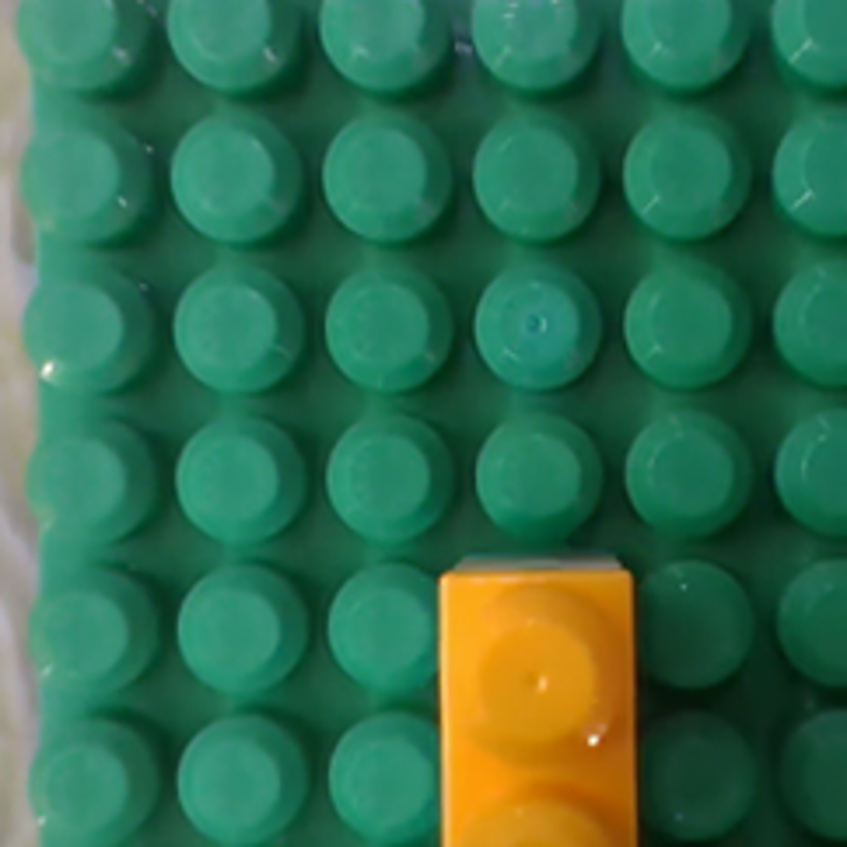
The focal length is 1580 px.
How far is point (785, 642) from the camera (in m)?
0.331
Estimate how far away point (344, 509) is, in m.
0.331
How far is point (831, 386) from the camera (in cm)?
33.0
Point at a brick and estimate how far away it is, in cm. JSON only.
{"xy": [540, 729], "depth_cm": 23.9}
